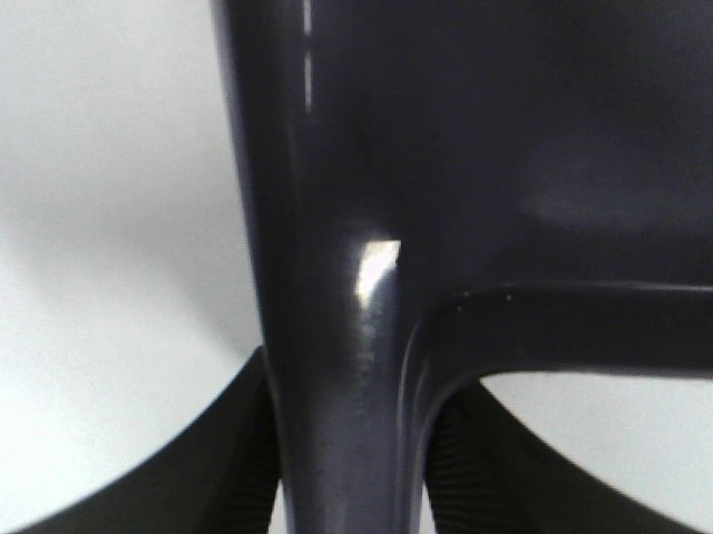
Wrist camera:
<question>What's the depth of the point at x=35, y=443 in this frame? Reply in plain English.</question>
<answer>Measured from the camera, the point at x=35, y=443 is 14.2 cm away.</answer>
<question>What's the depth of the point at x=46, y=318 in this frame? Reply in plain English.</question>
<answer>Measured from the camera, the point at x=46, y=318 is 11.9 cm away.</answer>
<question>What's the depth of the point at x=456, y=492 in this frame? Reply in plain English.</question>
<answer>Measured from the camera, the point at x=456, y=492 is 9.2 cm away.</answer>
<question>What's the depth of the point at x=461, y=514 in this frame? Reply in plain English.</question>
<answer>Measured from the camera, the point at x=461, y=514 is 8.7 cm away.</answer>
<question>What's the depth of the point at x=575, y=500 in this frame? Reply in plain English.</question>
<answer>Measured from the camera, the point at x=575, y=500 is 6.7 cm away.</answer>
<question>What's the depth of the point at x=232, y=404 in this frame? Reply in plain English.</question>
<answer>Measured from the camera, the point at x=232, y=404 is 9.1 cm away.</answer>
